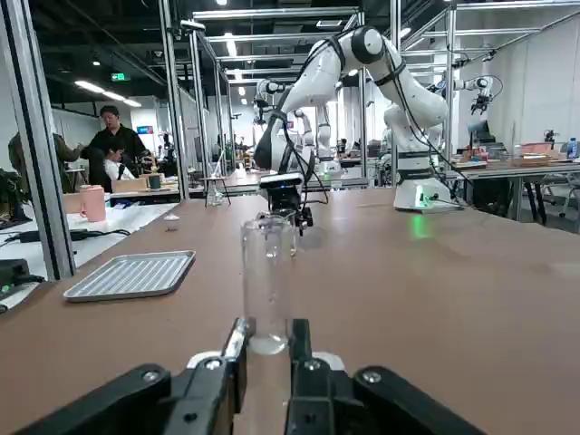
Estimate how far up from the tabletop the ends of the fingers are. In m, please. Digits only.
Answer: 0.16
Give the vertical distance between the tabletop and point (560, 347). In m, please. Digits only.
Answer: 0.00
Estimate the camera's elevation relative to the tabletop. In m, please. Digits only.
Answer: 0.24
